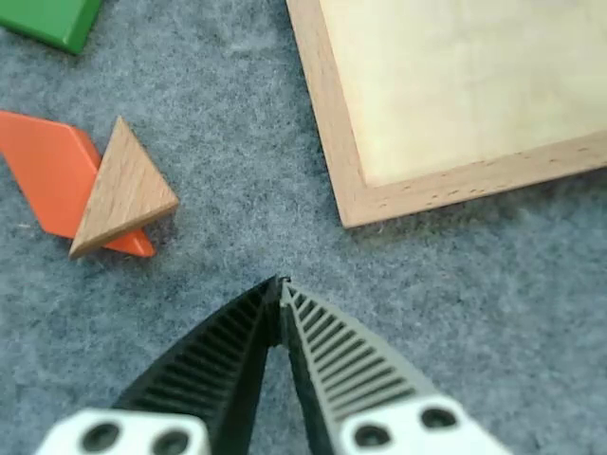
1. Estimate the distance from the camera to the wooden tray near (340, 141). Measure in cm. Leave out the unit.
12.6
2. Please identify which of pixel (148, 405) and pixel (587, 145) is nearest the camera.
pixel (148, 405)
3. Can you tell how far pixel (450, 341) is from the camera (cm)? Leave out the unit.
12.7
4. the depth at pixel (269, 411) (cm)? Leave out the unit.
13.2
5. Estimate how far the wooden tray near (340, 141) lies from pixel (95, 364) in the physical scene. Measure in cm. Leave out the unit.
10.8
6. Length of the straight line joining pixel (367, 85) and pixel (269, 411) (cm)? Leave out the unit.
10.4
